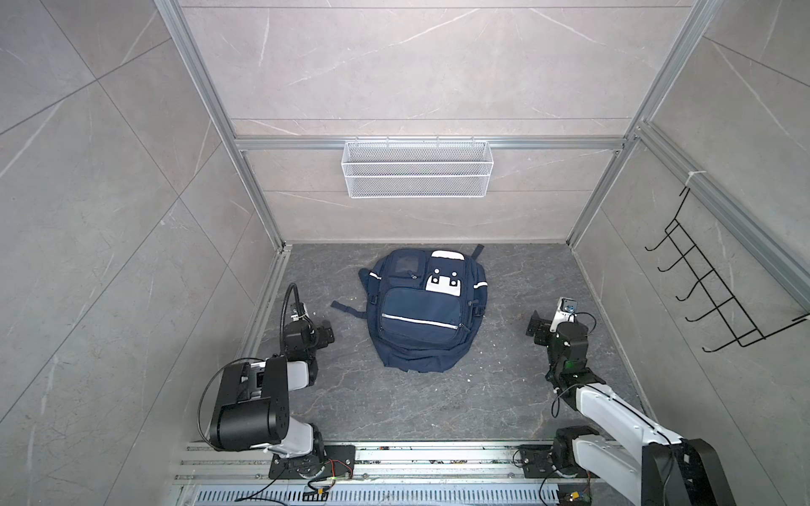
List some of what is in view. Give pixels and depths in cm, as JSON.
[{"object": "navy blue student backpack", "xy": [424, 309], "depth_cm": 94.0}, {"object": "white wire mesh basket", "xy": [450, 173], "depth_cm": 89.7}]
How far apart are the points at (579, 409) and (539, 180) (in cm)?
73.9
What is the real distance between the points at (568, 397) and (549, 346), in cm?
13.7
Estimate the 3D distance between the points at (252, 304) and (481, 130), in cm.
95.9
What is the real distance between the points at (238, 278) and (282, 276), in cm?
16.4
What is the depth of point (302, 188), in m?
1.07
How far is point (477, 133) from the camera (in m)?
0.93
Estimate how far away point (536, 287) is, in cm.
110.2
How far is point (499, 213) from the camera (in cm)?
117.6
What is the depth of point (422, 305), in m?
0.95
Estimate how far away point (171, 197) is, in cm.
72.7
